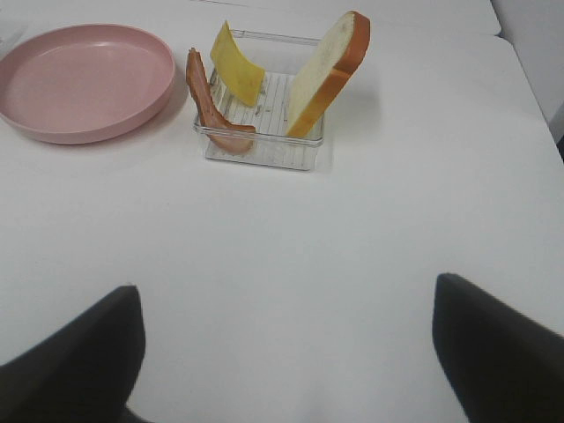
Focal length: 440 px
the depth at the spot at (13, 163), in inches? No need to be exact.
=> About 18 in
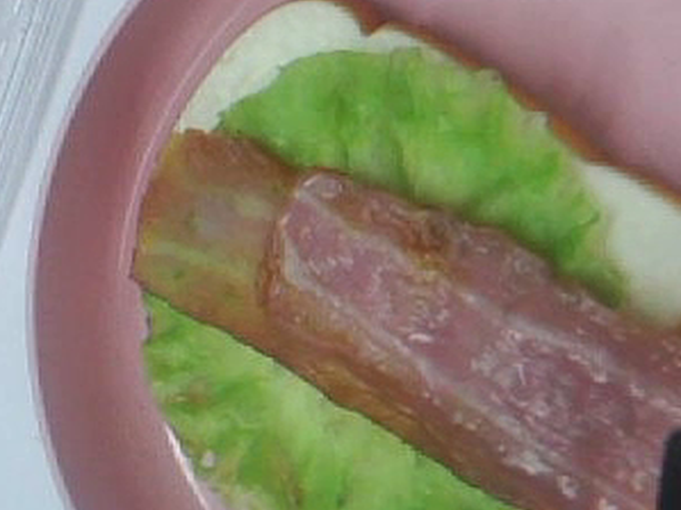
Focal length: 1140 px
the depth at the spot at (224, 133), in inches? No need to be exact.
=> About 11 in
